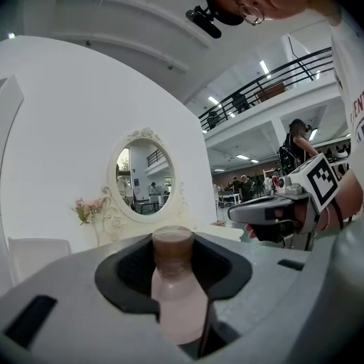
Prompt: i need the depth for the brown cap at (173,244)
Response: 8 cm

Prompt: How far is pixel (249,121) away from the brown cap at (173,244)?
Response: 324 cm

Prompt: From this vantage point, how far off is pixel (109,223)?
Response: 54 cm

